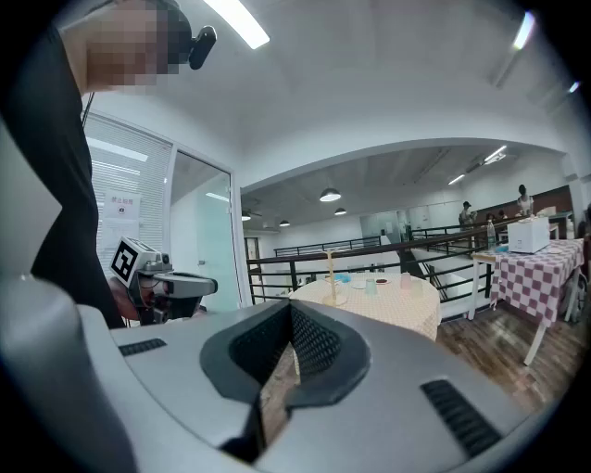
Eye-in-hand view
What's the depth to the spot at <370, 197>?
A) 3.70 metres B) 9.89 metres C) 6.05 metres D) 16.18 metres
C)
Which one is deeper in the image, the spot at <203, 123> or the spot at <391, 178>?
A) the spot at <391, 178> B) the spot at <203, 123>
A)
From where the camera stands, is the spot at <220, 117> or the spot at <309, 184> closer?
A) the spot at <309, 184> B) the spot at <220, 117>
B)
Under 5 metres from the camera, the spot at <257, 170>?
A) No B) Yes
B)
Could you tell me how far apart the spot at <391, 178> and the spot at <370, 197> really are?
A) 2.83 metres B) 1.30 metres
B)
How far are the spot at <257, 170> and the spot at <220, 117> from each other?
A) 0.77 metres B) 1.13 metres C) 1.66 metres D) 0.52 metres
B)
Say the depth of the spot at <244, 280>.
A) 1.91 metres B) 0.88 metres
A)
